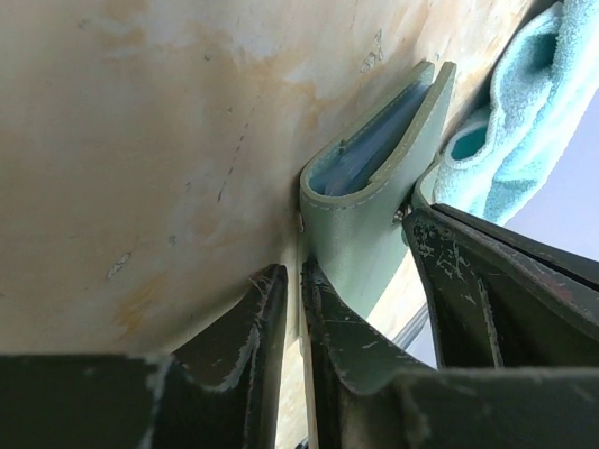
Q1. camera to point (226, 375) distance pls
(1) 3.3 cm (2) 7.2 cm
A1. (2)

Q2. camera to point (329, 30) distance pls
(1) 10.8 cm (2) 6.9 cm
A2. (1)

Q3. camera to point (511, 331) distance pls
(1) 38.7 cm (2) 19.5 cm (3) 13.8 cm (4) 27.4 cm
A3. (3)

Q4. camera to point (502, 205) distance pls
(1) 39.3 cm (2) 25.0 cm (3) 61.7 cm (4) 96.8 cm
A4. (1)

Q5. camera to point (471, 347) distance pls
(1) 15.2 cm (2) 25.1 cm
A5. (1)

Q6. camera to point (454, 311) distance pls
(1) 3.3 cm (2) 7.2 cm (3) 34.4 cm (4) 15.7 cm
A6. (4)

